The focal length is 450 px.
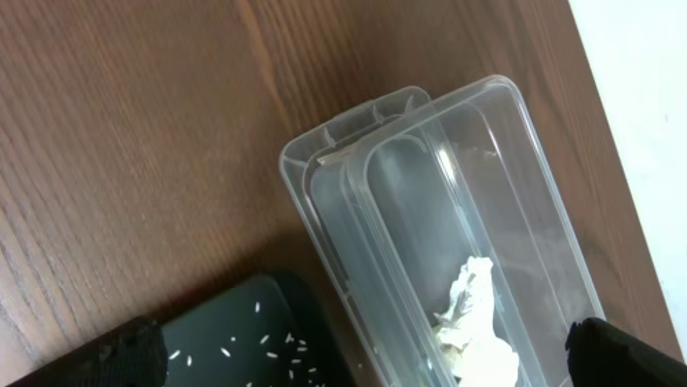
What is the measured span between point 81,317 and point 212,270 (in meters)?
0.077

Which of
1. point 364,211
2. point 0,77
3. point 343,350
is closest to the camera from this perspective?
point 364,211

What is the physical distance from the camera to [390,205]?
1.164 ft

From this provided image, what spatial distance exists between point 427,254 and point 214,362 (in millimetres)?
179

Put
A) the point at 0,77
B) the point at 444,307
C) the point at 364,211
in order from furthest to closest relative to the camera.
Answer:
the point at 444,307 → the point at 0,77 → the point at 364,211

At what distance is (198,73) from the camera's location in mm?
301

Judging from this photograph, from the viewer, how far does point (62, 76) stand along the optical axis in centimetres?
26.7

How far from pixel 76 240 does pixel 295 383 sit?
16.9 centimetres

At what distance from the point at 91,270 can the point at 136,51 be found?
0.448ft

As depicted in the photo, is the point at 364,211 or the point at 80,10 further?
the point at 80,10

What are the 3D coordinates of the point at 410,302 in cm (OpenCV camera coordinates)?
(3.8, 6.1, 25.0)

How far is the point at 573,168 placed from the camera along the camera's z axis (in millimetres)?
460

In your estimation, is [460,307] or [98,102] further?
[460,307]

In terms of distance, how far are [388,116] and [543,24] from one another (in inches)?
8.81

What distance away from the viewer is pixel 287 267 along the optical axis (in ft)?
1.057

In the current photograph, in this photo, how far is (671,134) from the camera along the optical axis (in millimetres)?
439

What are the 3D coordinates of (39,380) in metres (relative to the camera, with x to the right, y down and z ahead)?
(-0.045, 0.028, 0.068)

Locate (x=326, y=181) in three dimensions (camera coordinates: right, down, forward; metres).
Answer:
(-0.011, -0.009, 0.315)

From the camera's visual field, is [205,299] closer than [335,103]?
Yes

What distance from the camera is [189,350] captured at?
28.7 cm

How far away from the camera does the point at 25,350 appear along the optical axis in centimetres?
25.6

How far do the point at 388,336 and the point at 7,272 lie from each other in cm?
23.9

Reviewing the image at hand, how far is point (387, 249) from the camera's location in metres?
0.238
